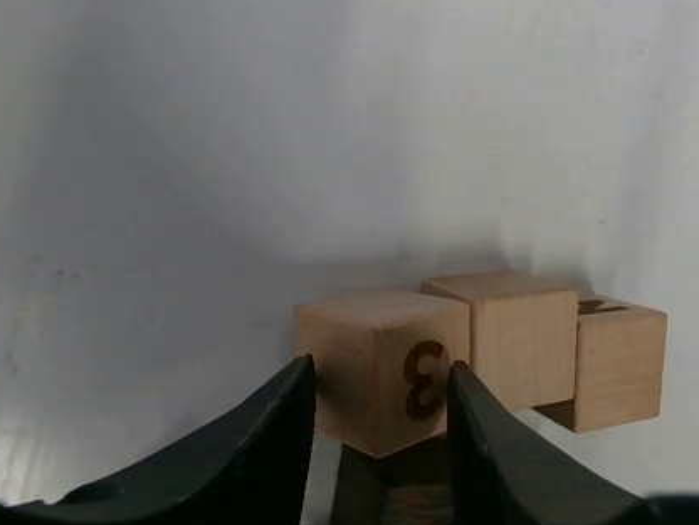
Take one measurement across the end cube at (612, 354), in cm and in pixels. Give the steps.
Physical size ≈ 3.4 cm
Endpoints: (593, 429), (626, 304)
Size in the image = √((626 - 593)² + (429 - 304)²) = 129 px
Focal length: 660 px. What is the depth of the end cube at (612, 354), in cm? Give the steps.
Distance = focal length × physical size / size in the image = 660 × 3.4 / 129 = 17.4 cm
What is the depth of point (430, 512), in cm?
15.6
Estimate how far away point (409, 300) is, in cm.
15.6
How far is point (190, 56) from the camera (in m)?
0.143
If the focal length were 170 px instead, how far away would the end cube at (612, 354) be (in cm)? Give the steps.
Distance = focal length × physical size / size in the image = 170 × 3.4 / 129 = 4.5 cm
